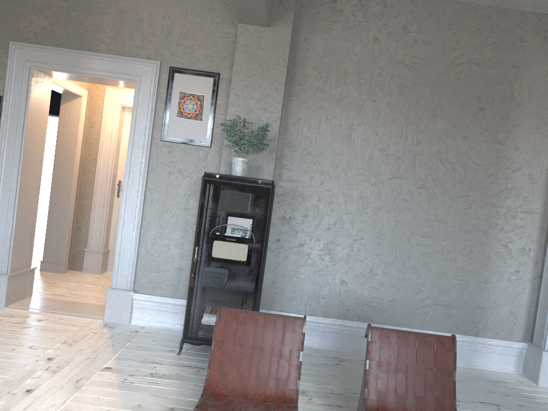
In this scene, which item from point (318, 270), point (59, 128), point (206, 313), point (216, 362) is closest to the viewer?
point (216, 362)

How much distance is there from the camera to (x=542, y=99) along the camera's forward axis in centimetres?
434

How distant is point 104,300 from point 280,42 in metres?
3.18

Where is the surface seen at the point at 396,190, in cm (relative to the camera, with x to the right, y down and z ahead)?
(93, -14, 435)

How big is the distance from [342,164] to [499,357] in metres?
2.31

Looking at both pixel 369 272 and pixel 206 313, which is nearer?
pixel 206 313

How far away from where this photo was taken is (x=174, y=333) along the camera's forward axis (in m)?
4.25

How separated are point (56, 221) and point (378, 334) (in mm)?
4717

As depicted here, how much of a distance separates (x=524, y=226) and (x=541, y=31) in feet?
5.85

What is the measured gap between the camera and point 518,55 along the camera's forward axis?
14.2ft

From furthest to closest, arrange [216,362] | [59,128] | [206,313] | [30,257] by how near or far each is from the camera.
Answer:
[59,128] → [30,257] → [206,313] → [216,362]

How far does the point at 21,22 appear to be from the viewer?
4.26 metres

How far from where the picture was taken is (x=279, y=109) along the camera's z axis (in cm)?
411

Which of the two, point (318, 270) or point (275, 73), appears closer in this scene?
point (275, 73)

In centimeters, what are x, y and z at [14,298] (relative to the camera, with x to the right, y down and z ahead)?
(-263, 88, 445)

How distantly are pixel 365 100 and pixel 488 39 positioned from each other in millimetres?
1254

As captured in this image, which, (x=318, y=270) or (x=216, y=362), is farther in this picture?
(x=318, y=270)

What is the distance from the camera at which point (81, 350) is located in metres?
3.58

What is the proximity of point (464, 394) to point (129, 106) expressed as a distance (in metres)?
5.02

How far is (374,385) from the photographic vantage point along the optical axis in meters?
2.57

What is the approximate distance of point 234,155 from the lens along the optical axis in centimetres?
412

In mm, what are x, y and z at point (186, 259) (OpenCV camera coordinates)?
(-991, 498, 4349)

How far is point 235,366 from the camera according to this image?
256 cm
